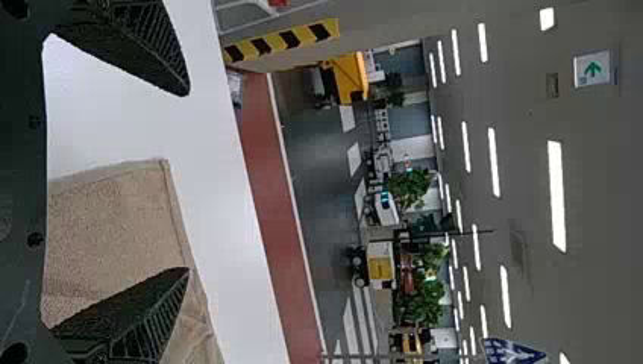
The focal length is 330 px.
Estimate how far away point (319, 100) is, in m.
4.89
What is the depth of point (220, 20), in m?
1.99
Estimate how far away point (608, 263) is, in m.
2.89
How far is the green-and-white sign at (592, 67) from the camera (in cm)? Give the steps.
True size ≈ 22.6 cm
Edges: (590, 54), (595, 84)
Size in pixels = √((595 - 590)² + (84 - 54)²) = 30 px
Depth = focal length · true size / size in pixels = 330 · 22.6 / 30 = 248.6 cm
